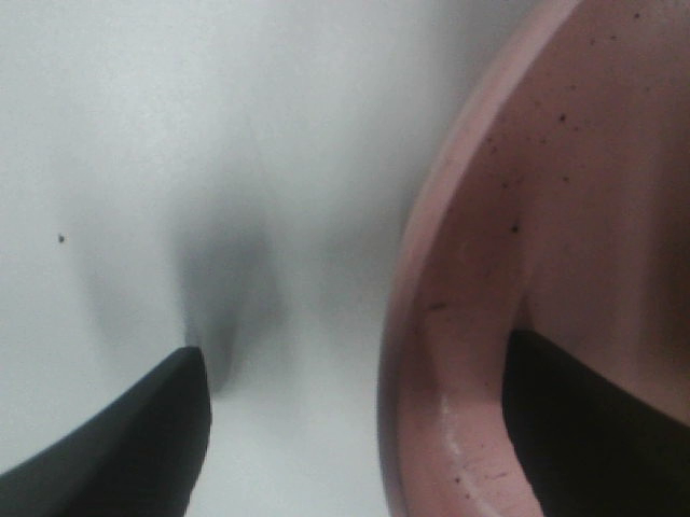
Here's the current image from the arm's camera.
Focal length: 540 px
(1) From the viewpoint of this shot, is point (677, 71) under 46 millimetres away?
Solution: No
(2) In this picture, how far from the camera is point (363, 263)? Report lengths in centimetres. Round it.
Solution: Somewhere near 12 centimetres.
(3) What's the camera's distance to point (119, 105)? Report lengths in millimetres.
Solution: It's 105 millimetres away.
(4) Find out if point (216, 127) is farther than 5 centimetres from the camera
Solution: Yes
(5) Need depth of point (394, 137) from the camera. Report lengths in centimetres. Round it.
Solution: Depth: 11 centimetres.
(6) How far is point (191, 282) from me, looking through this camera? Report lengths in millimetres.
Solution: It's roughly 119 millimetres from the lens.
